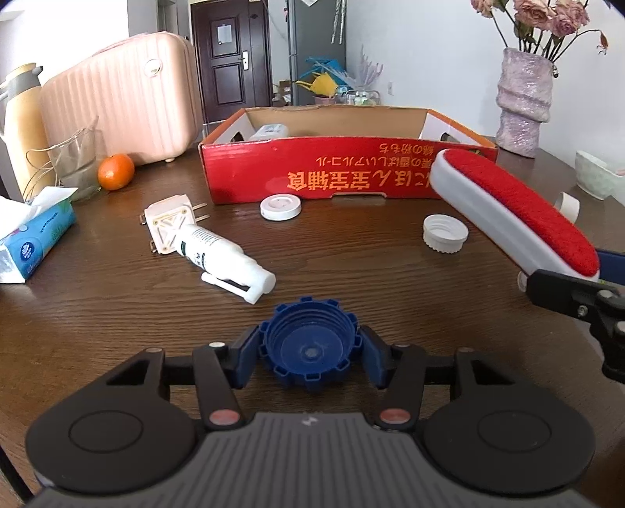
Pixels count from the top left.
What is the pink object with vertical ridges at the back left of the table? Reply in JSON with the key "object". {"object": "suitcase"}
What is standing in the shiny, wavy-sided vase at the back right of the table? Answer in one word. Flowers
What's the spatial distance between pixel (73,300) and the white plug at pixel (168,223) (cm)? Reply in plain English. Pixel (73,300) and the white plug at pixel (168,223) are 11.8cm apart.
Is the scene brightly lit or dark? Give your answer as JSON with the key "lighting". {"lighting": "bright"}
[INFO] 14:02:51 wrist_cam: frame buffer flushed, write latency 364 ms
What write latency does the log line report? 364 ms
